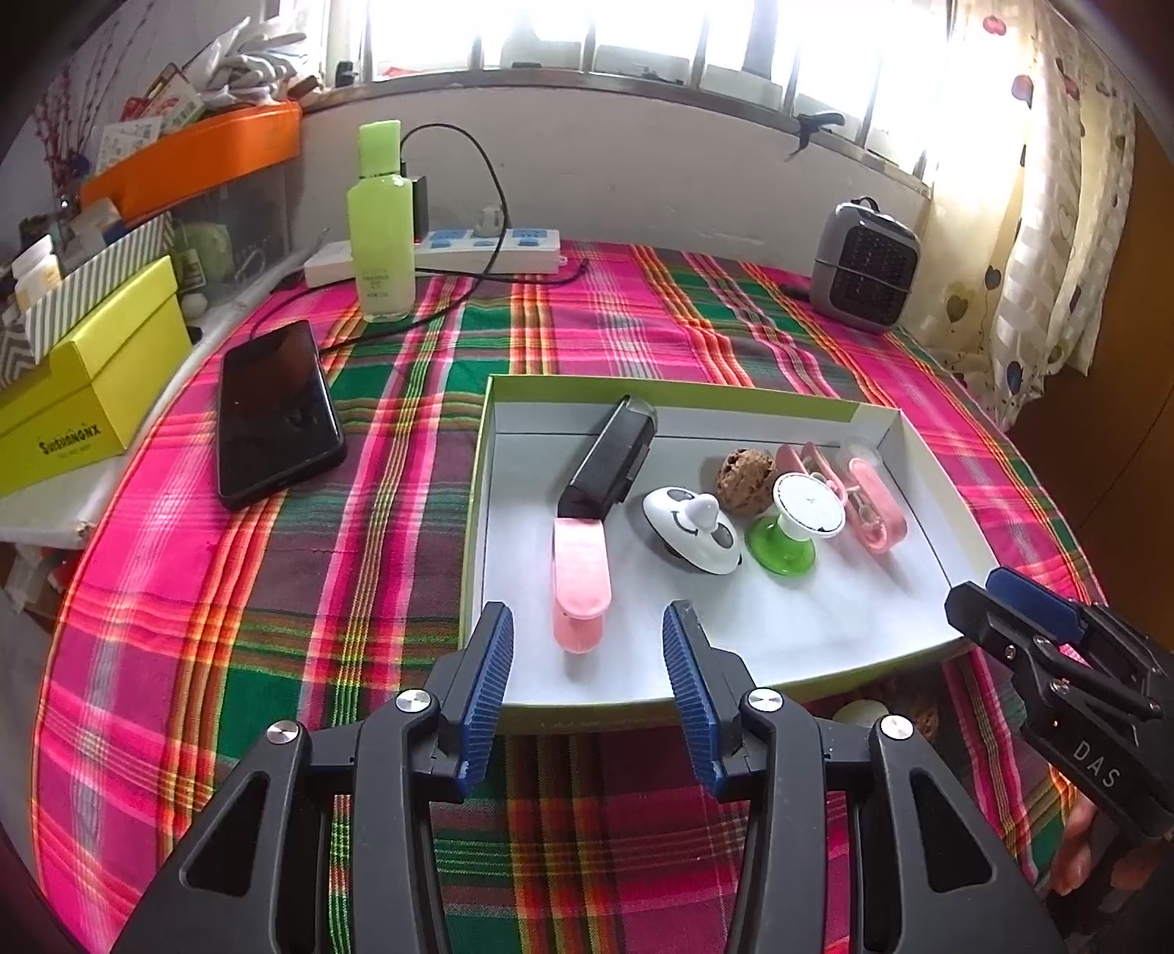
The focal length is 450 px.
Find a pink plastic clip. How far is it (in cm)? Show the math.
Location: (580, 551)
Opposite edges: (581, 519), (581, 652)
Size in the image = 652 - 519 = 133 px
Real size ≈ 4.7 cm
Depth = focal length · real size / size in the image = 450 · 4.7 / 133 = 15.9 cm
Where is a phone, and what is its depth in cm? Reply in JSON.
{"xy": [279, 432], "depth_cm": 19.7}
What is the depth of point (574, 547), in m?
0.153
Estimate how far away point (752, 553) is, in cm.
18.7
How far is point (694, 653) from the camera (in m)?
0.093
